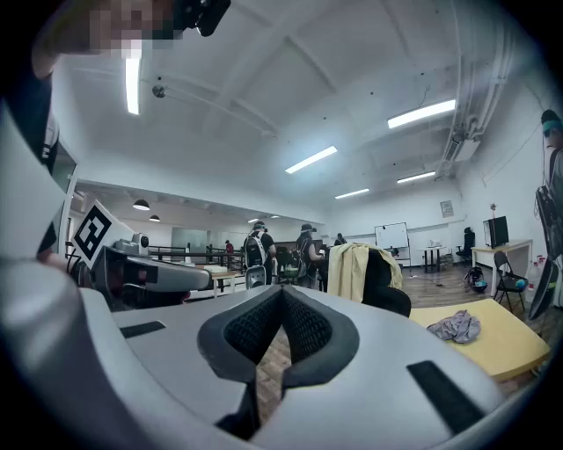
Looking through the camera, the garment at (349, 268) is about 0.50 m away.
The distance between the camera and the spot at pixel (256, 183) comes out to 4.23 m.
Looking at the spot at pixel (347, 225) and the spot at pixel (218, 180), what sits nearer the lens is the spot at pixel (218, 180).
